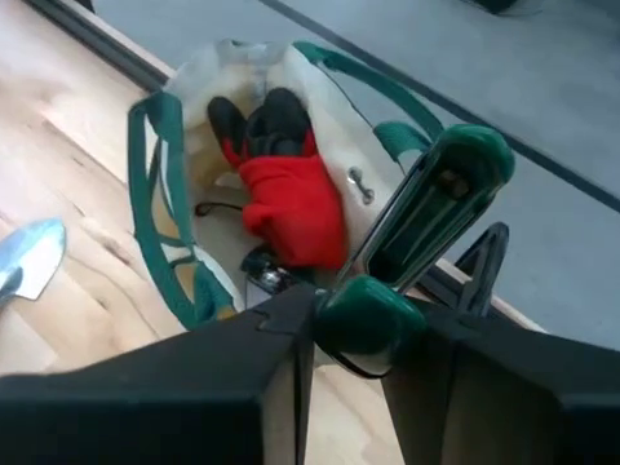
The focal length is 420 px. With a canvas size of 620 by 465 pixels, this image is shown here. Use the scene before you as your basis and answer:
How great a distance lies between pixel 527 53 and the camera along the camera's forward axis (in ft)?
7.06

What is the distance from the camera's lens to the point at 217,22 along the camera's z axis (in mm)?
1905

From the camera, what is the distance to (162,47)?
69.38 inches

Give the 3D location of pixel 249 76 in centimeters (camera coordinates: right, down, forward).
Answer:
(-4.1, -10.6, 28.5)

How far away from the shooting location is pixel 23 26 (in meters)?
0.48

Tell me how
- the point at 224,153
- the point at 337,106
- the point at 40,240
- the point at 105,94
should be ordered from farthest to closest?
1. the point at 105,94
2. the point at 40,240
3. the point at 224,153
4. the point at 337,106

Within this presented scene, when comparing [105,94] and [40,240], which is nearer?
[40,240]

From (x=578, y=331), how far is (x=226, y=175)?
1.42 metres

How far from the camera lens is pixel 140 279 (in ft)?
1.11

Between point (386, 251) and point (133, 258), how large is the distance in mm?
301

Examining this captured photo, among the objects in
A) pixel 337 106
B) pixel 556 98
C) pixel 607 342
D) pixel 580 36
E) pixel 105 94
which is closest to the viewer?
pixel 337 106

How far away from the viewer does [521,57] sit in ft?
6.96

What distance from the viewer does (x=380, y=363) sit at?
0.08 metres

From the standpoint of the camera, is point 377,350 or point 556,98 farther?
point 556,98

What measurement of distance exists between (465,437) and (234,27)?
6.935 feet

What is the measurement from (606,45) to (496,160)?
289.5cm

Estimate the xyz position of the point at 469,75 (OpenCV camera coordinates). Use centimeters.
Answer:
(75.0, -73.8, 198.1)

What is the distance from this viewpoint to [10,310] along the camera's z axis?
0.31 meters

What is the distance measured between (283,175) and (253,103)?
5.8cm

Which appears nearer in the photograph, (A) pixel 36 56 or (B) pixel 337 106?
(B) pixel 337 106

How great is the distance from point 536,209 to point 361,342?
68.37 inches

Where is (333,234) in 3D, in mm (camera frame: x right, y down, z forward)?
(15, 1, 276)

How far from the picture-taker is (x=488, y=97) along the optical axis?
75.23 inches
